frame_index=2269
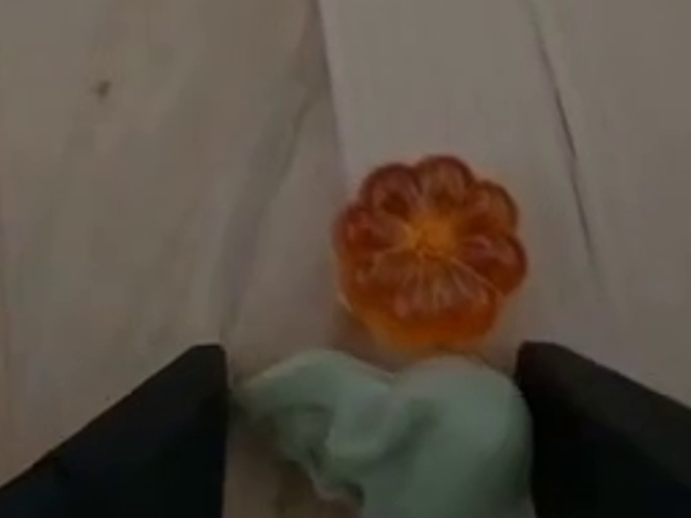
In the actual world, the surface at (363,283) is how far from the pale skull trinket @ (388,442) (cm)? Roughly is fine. around 2 cm
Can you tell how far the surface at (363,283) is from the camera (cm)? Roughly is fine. around 11 cm
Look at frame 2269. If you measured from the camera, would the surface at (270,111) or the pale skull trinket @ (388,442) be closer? the pale skull trinket @ (388,442)
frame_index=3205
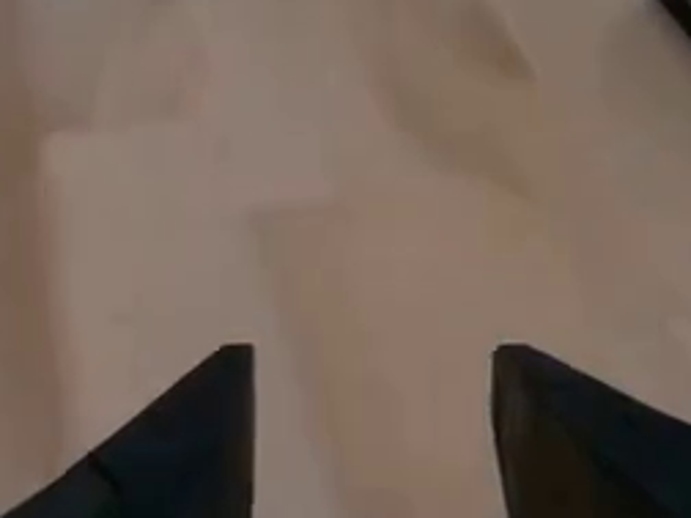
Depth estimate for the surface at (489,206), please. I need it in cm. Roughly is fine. around 24 cm
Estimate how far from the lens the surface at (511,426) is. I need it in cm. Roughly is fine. around 10 cm
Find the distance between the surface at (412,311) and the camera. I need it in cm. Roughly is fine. around 22 cm
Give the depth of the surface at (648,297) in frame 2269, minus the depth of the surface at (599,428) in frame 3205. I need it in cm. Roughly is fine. 3 cm
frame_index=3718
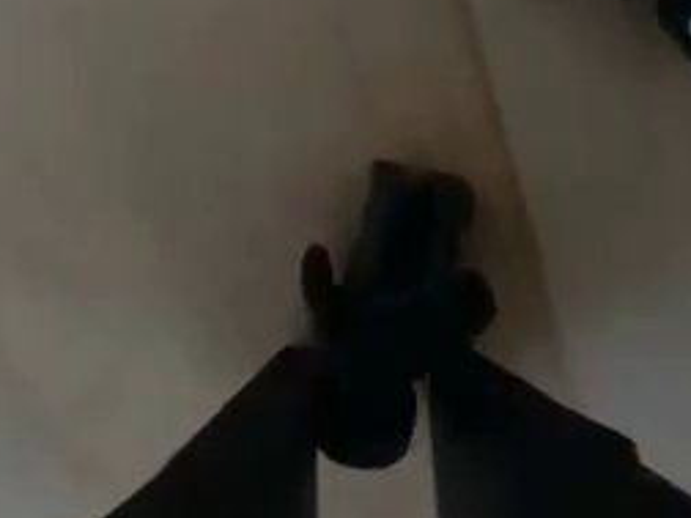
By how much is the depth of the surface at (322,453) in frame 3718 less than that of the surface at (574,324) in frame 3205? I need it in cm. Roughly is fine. 10 cm
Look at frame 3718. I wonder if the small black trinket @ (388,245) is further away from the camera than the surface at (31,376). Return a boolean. false
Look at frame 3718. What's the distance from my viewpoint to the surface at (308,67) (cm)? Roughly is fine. around 10 cm
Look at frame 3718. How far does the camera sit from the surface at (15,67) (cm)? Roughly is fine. around 10 cm
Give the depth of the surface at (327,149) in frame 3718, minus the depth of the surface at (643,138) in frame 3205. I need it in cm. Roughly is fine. -16 cm
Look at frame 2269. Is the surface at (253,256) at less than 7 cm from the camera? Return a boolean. false
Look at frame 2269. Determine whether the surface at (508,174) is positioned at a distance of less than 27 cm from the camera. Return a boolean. true
